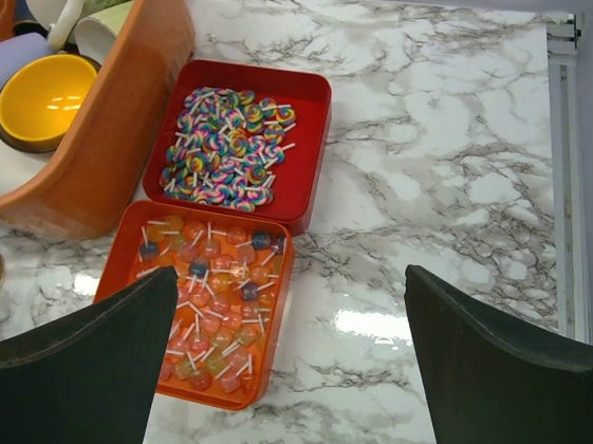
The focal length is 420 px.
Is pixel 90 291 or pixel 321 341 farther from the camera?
pixel 90 291

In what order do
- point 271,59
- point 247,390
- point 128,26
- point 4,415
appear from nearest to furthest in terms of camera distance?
1. point 4,415
2. point 128,26
3. point 247,390
4. point 271,59

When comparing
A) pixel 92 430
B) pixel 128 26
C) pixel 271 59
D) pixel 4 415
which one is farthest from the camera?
pixel 271 59

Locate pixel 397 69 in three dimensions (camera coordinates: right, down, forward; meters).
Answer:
(0.134, -0.202, 0.543)

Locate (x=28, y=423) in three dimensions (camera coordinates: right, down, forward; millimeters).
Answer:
(-46, 35, 72)

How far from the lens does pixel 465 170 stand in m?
0.490

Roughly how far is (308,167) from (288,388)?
25.1cm

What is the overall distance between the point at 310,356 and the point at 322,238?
0.131m

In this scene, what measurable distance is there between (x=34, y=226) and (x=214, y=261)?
0.591ft

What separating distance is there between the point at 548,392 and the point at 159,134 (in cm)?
48.6

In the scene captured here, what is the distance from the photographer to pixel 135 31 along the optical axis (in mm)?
396

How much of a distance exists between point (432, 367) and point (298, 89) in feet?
1.480

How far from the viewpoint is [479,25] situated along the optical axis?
55.5cm

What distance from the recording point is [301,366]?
1.435 feet

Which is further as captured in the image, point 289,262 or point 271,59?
point 271,59

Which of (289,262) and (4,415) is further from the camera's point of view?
(289,262)

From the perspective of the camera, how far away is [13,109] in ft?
1.480

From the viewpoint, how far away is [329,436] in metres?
0.414

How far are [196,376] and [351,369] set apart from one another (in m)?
0.162

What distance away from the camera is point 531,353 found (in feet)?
0.233

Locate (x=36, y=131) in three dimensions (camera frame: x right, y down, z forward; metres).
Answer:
(-0.280, -0.097, 0.449)

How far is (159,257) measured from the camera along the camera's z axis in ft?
1.570

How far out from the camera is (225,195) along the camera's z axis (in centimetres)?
48.6
